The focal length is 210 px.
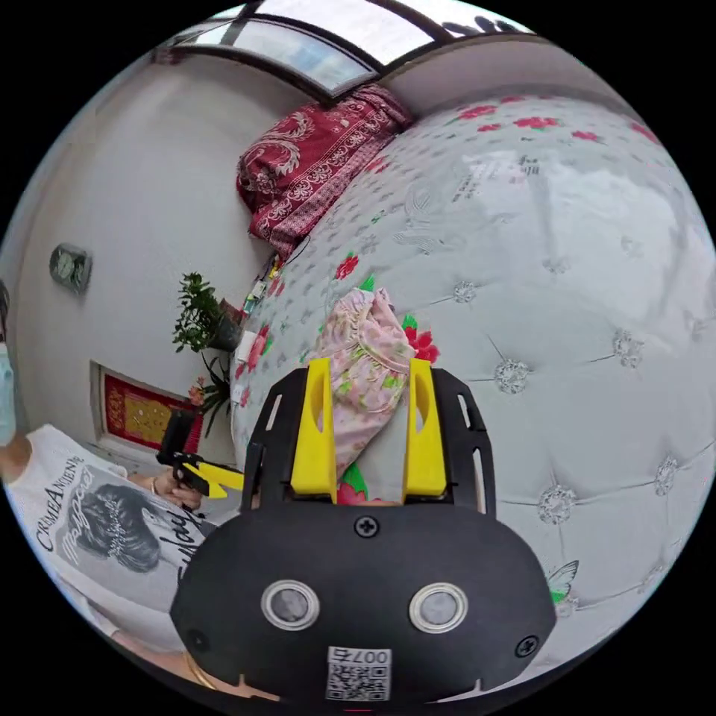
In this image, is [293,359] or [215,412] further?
[215,412]

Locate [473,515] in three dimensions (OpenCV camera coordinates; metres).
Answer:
(0.032, 0.042, 0.044)

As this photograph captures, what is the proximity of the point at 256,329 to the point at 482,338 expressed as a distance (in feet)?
2.926

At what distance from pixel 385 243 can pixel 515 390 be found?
359 mm

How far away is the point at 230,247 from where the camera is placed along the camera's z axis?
1.096 m

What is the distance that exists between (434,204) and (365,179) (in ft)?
1.959

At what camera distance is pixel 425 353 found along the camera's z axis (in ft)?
0.758

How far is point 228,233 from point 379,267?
1.314 m

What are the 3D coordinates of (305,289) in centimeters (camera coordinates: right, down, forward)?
(-15.8, -22.3, 58.2)

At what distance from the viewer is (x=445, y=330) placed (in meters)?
0.222

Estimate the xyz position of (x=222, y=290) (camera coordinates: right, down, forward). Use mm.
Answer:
(-918, -503, 1179)

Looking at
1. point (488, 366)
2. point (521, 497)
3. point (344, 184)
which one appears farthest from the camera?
point (344, 184)

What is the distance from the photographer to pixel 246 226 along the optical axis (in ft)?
3.547

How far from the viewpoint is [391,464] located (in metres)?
0.211

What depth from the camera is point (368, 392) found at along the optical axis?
0.699 ft

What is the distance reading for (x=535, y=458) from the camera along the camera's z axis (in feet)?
0.391

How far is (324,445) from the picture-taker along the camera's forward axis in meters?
0.072

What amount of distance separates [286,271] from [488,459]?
3.220ft

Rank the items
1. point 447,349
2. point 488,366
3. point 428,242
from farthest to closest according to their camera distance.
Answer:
point 428,242 > point 447,349 > point 488,366

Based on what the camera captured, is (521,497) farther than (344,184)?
No

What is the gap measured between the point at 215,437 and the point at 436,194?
2.441 meters

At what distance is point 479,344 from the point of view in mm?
188

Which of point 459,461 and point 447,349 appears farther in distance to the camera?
point 447,349
